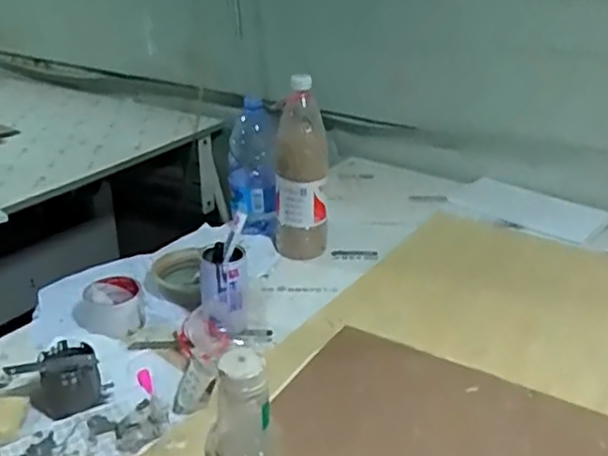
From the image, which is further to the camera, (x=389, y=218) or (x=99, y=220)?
(x=99, y=220)

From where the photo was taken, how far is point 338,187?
4.685 feet

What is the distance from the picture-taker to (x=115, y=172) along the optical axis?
1.600 metres

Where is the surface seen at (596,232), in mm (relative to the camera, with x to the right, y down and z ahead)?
(553, 8, 1226)

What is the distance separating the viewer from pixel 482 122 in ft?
4.819

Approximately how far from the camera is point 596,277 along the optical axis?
103.7cm

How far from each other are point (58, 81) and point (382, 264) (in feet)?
4.322

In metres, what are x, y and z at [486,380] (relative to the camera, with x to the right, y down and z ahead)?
(0.228, 0.191, 0.808)

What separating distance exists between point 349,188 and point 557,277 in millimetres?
514

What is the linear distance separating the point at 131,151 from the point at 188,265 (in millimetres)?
580

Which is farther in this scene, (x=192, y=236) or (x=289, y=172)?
(x=192, y=236)

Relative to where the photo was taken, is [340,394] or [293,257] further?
[293,257]

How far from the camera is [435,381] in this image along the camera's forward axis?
2.672 ft

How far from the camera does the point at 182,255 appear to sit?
105.4 centimetres

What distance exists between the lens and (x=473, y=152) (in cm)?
151.3

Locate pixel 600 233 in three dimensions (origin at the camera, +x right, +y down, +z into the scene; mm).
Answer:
(557, 10, 1221)

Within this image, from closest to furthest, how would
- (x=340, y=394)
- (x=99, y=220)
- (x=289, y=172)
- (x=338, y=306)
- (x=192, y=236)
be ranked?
(x=340, y=394)
(x=338, y=306)
(x=289, y=172)
(x=192, y=236)
(x=99, y=220)

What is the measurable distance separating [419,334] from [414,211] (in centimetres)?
52.4

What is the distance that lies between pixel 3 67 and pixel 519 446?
1.889m

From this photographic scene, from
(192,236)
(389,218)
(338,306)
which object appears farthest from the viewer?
(389,218)

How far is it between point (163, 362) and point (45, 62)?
4.242 ft

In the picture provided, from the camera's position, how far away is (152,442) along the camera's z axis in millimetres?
705

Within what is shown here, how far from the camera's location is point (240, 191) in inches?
45.67
